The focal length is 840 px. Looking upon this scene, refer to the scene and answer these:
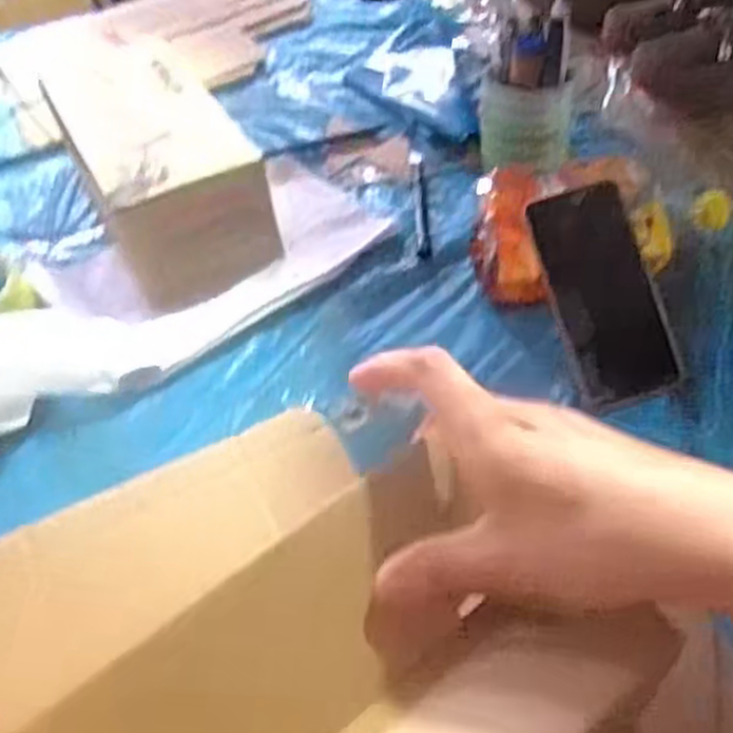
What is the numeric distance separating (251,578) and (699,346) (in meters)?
0.426

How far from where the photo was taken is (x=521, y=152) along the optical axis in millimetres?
780

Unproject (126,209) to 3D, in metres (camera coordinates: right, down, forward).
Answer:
(-0.186, -0.122, 0.666)

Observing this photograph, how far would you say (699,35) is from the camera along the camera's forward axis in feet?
2.552

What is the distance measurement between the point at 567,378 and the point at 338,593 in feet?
1.103

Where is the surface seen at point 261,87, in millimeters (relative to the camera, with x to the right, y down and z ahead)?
(-120, -321, 982)

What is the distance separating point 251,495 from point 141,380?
7.37 inches

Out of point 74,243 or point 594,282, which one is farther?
point 74,243

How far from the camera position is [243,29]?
1083mm

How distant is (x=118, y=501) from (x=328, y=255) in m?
0.311

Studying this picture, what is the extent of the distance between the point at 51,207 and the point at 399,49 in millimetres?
453

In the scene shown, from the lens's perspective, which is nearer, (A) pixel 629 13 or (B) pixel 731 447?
(B) pixel 731 447

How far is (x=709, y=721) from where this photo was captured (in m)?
0.379

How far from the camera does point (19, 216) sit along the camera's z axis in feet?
2.757

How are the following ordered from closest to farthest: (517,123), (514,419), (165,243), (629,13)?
1. (514,419)
2. (165,243)
3. (517,123)
4. (629,13)

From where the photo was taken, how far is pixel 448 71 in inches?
38.53

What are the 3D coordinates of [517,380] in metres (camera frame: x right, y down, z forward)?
(0.115, 0.011, 0.632)

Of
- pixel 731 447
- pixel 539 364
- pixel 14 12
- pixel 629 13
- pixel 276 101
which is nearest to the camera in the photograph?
pixel 731 447

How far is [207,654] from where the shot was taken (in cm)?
31.4

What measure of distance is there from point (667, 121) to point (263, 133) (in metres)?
0.414

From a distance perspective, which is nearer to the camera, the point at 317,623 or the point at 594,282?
the point at 317,623

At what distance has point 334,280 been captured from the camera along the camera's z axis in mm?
730

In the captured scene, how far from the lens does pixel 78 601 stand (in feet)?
1.579
